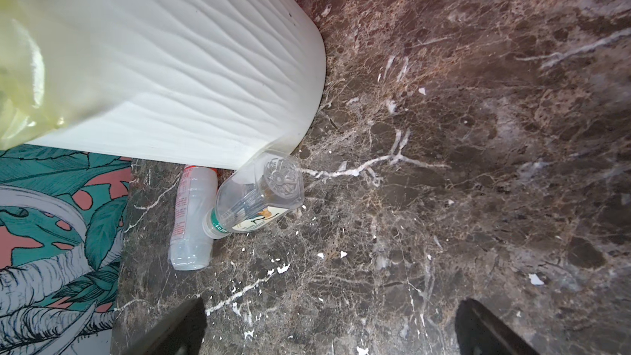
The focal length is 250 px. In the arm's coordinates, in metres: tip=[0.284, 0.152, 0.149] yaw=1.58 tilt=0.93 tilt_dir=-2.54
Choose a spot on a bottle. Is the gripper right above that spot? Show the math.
Bottle: at (262, 191)
Going straight down, the gripper lands at: (436, 273)
Error right in the image ≈ -0.137 m
Error up in the image ≈ 0.066 m
Image right, in the arm's axes = (cos(yaw), sin(yaw)) = (cos(1.58), sin(1.58)) = (-0.009, 1.000)
Image up, in the arm's axes = (-sin(yaw), cos(yaw)) = (-1.000, -0.009)
Move = error right · image right + error up · image up = -0.137 · (-0.009, 1.000) + 0.066 · (-1.000, -0.009) = (-0.065, -0.138) m
New position = tip + move = (0.284, 0.152) + (-0.065, -0.138) = (0.219, 0.014) m
Length of the move = √((-0.065)² + (-0.138)²) = 0.153 m
Lined up (within 0.02 m)? 0.153 ≥ 0.02, so no
